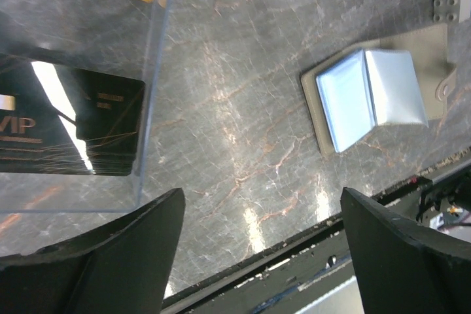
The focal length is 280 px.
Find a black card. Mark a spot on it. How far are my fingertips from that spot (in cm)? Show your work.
Where the fingertips would meet: pixel (262, 193), depth ≈ 14.9 cm
Black card: pixel (64, 110), depth ≈ 17.5 cm
Ahead = object depth − fingertip depth = 17.5 − 14.9 = 2.6 cm
Right of the fingertips ≈ -12.4 cm
Down from the fingertips ≈ -4.8 cm
Distance = √(ahead² + right² + down²) = √(2.6² + (-12.4)² + (-4.8)²) = 13.5 cm
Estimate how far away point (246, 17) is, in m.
0.240
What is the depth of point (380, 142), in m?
0.381
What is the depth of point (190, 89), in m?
0.241
